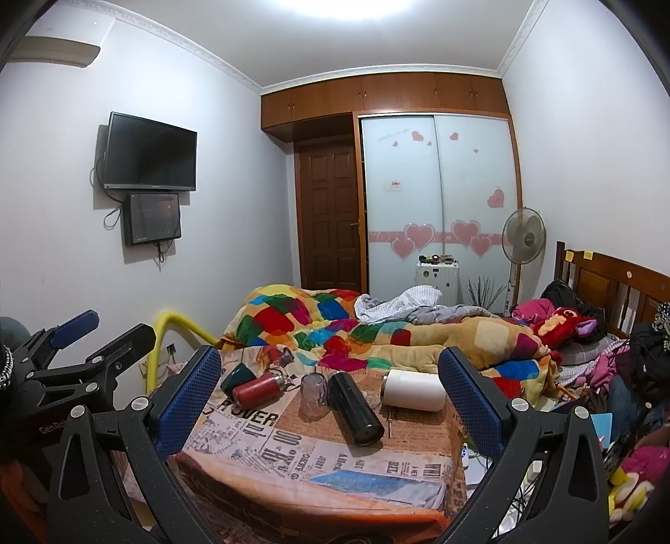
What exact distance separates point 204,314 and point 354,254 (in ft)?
6.121

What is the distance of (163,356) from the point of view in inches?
53.58

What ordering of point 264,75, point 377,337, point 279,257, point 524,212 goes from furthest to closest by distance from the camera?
1. point 279,257
2. point 264,75
3. point 524,212
4. point 377,337

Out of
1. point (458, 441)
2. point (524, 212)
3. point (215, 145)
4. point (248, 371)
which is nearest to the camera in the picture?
point (458, 441)

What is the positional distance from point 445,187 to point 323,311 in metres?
1.643

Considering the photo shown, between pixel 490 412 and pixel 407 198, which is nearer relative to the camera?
pixel 490 412

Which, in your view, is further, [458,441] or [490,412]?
[458,441]

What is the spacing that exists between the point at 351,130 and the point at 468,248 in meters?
1.806

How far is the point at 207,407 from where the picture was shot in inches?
21.32

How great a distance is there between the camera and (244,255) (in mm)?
2298

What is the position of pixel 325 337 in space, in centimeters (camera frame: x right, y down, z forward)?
(-0.4, 25.6, 107.6)

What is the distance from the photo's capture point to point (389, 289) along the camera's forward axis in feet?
7.869

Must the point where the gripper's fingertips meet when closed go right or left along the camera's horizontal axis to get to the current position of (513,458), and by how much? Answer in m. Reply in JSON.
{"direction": "right", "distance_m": 0.049}

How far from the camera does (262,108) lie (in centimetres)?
235.4

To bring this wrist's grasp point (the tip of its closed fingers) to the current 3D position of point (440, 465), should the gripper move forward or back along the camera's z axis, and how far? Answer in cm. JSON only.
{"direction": "forward", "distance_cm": 20.8}

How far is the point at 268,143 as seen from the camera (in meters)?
2.598

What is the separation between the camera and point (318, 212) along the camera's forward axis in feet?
10.161

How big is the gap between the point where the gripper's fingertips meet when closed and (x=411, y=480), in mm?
390

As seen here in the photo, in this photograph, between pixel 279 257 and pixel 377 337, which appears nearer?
pixel 377 337

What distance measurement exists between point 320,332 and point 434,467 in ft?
2.767

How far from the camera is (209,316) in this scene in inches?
71.47

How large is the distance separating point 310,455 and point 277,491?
0.336 ft

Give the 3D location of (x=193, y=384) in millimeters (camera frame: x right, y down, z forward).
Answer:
(-52, 42, 85)

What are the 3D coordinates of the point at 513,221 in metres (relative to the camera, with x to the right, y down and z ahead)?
(1.332, -0.393, 1.474)

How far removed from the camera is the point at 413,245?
2.261 m

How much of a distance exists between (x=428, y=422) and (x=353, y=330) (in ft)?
2.148

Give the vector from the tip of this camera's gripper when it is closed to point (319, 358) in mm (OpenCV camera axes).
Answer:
(-30, 274, 825)
